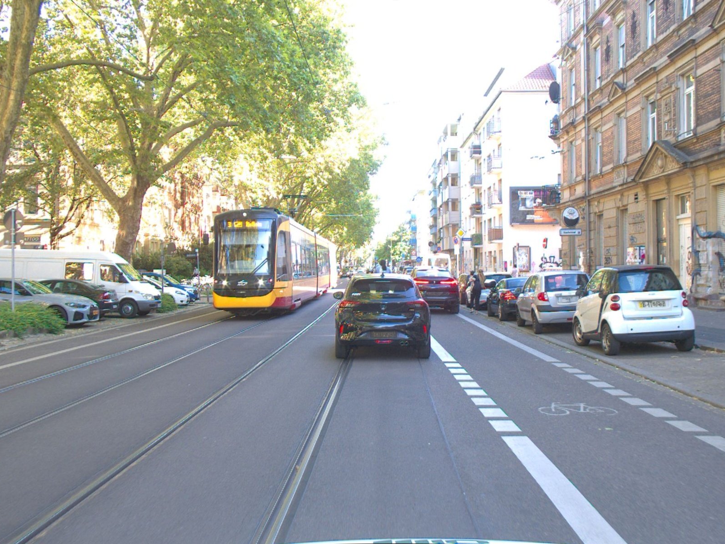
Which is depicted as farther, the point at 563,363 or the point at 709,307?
the point at 709,307

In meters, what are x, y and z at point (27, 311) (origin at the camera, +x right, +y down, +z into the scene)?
(-9.13, 1.02, 20.35)

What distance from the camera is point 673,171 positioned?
964 inches

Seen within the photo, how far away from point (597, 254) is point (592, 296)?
20731 millimetres

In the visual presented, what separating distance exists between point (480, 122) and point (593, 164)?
111 ft

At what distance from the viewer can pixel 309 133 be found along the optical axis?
111 feet

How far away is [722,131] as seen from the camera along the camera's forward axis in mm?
21261

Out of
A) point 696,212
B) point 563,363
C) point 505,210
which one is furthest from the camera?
point 505,210

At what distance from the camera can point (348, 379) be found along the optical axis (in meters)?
10.3

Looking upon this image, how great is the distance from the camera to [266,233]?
24512 millimetres

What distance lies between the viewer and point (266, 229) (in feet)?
80.3

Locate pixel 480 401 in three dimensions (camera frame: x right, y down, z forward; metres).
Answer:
(1.39, 1.47, 8.63)

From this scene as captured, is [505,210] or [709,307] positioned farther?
[505,210]

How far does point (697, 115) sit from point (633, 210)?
20.4ft

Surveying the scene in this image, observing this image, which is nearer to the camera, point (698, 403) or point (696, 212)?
point (698, 403)

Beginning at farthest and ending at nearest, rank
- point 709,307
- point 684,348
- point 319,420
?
point 709,307 > point 684,348 > point 319,420

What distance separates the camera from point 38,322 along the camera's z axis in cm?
1993

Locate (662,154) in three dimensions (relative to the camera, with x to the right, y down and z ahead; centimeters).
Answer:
(1053, -393, 2529)

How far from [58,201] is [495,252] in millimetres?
34284

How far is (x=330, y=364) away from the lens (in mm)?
12075

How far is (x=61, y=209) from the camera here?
4478 centimetres

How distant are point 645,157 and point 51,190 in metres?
35.4

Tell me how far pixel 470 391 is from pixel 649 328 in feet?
16.7
